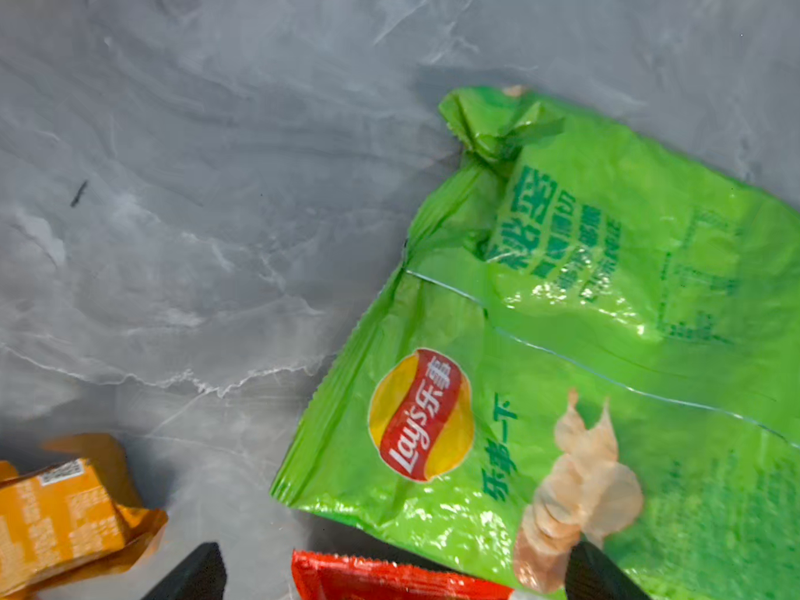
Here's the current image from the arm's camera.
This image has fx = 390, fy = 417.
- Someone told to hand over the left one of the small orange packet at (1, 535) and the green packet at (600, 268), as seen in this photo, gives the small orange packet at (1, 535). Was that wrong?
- no
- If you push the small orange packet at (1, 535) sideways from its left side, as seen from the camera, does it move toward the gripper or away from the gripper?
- toward the gripper
